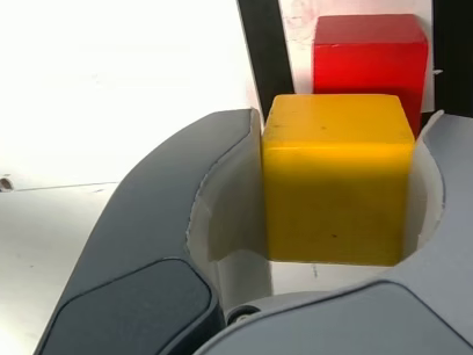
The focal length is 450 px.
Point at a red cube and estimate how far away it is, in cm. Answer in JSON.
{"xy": [365, 53], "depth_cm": 15.7}
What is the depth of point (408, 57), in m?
0.15
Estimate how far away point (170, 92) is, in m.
0.22
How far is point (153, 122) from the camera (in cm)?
23.3
